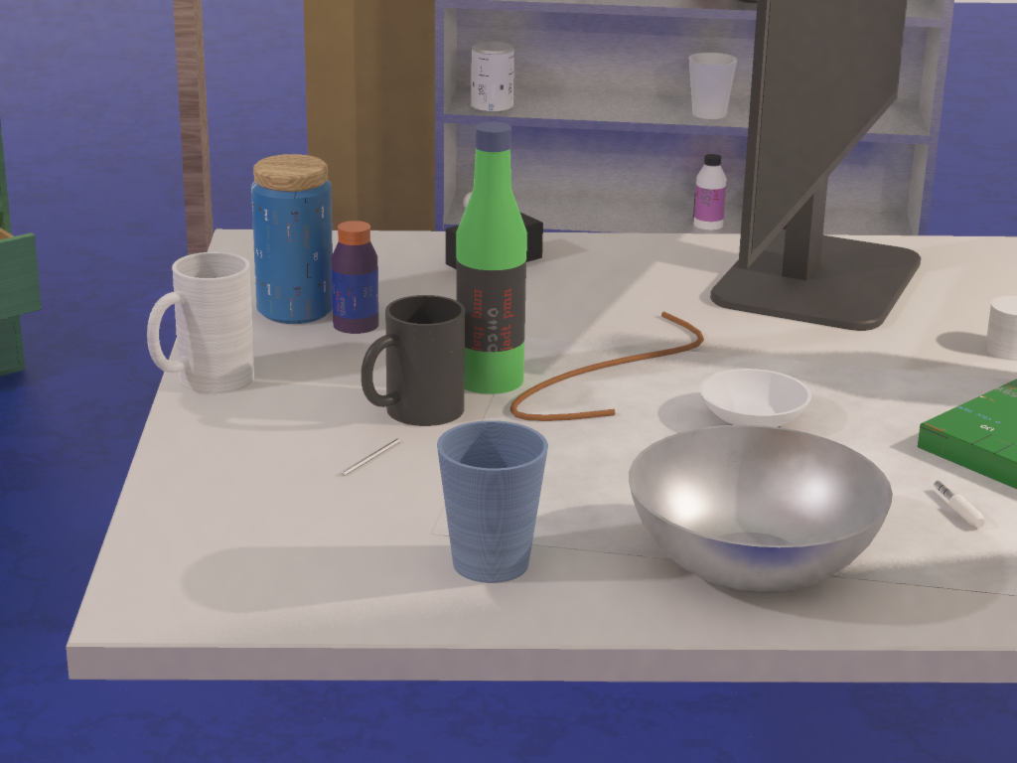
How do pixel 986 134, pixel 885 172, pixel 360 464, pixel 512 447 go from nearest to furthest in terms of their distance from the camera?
pixel 512 447 < pixel 360 464 < pixel 885 172 < pixel 986 134

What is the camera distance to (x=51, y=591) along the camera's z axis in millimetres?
2624

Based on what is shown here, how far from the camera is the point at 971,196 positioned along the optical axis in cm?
423.1

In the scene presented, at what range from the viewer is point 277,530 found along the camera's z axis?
4.636 ft

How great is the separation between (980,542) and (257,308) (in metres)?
0.723

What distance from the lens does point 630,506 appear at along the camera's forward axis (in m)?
1.455

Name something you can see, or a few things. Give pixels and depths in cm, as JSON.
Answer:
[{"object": "bottle", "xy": [355, 279], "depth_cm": 173.0}]

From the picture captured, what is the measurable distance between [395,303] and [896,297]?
53.5 cm

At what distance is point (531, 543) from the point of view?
53.54 inches

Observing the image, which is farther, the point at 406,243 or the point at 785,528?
the point at 406,243

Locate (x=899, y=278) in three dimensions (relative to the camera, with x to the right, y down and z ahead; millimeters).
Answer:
(389, -102, 1876)

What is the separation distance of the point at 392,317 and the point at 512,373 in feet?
0.449

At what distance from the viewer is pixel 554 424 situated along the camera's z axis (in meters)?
1.584

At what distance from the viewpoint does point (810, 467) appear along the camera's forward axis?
142.4 cm

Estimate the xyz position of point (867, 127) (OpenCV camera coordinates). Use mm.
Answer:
(374, -264, 1964)

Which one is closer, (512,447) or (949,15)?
(512,447)

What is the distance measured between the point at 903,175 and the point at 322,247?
1924 millimetres

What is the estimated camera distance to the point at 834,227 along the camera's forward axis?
3390mm
